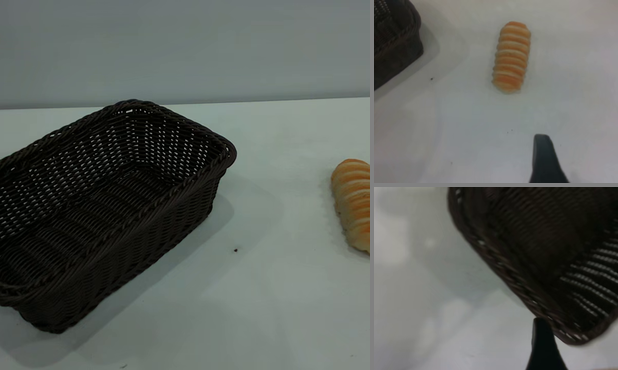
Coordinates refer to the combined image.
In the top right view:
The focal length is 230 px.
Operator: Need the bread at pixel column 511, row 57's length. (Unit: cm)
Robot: I make the bread at pixel column 511, row 57 about 14.4 cm.
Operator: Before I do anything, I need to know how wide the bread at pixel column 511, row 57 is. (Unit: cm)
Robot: Around 6.2 cm across.
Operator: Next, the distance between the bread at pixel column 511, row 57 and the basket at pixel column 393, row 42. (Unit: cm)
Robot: I'd say 20.6 cm.
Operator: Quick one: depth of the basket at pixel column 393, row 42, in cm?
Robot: Close to 39.9 cm.
